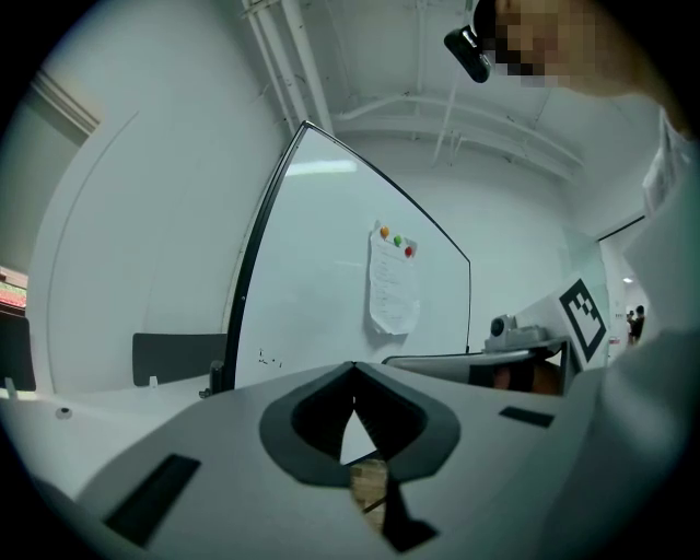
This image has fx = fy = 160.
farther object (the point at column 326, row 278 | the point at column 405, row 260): the point at column 405, row 260
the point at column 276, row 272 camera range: 27.5 cm
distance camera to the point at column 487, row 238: 132.2 cm
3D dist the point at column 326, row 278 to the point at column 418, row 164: 205.3 cm
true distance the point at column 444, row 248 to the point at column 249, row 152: 150.2 cm
